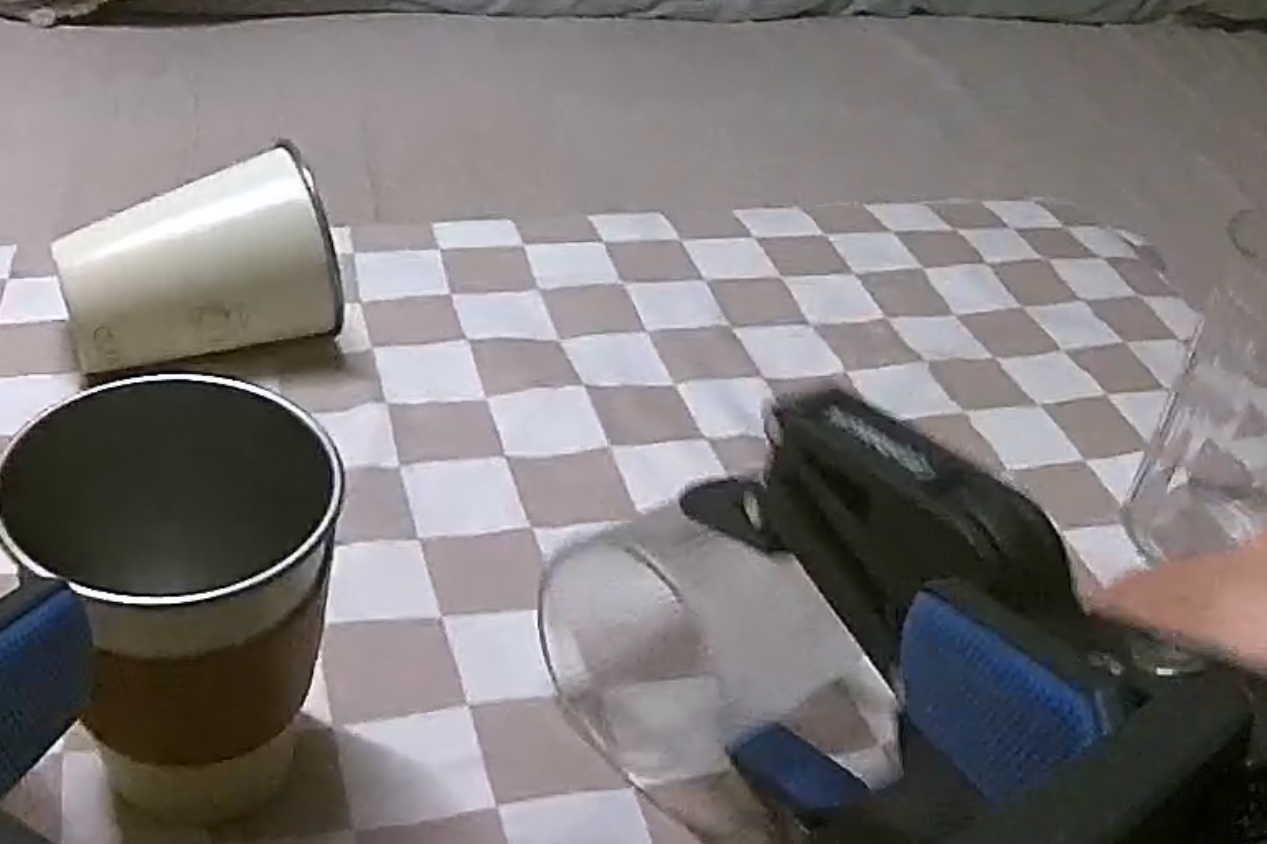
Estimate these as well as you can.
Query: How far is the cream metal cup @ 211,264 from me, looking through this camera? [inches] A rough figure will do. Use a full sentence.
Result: Along the camera's viewing axis, the cream metal cup @ 211,264 is 18 in out.
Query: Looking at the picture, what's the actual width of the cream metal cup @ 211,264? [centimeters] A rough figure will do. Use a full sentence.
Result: The width of the cream metal cup @ 211,264 is 7 cm.
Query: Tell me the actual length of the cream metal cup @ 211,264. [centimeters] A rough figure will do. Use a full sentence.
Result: A ruler laid along the cream metal cup @ 211,264 would read about 11 cm.
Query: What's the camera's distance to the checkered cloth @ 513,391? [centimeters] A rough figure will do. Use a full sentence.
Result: The z-distance from the camera to the checkered cloth @ 513,391 is 49 cm.
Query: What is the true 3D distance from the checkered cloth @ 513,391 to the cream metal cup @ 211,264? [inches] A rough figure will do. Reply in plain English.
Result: Straight-line distance, the checkered cloth @ 513,391 to the cream metal cup @ 211,264: 5 in.
